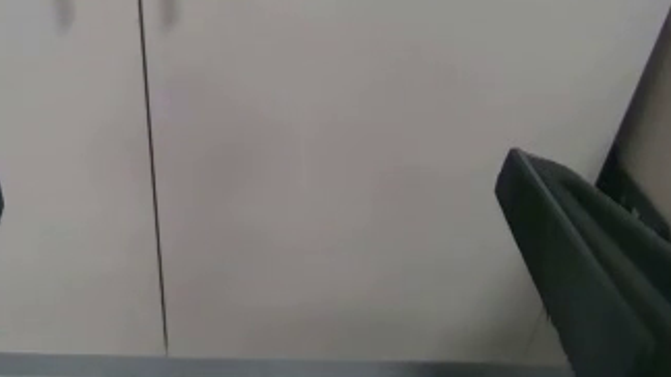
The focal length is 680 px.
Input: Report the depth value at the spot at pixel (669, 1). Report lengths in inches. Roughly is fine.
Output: 22 inches.
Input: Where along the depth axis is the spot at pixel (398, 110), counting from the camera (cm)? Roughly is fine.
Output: 60 centimeters.
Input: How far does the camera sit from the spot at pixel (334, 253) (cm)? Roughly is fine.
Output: I'd say 70 centimeters.
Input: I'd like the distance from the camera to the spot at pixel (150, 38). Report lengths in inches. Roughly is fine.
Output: 21 inches or so.
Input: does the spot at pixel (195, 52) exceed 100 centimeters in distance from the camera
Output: No
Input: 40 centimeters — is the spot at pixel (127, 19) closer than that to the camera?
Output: No
